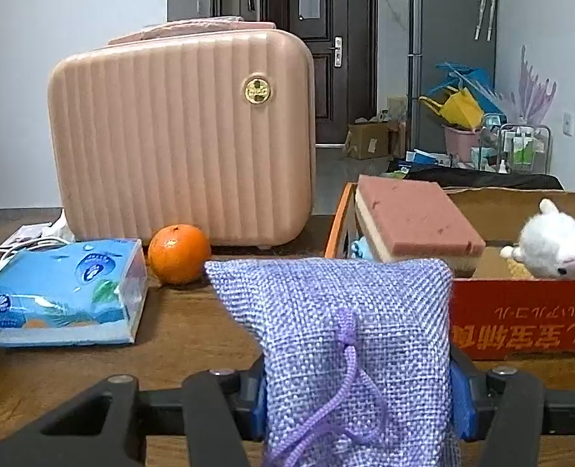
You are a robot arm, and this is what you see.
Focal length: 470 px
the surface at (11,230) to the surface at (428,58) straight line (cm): 267.5
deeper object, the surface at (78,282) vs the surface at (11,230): surface at (11,230)
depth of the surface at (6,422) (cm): 27.0
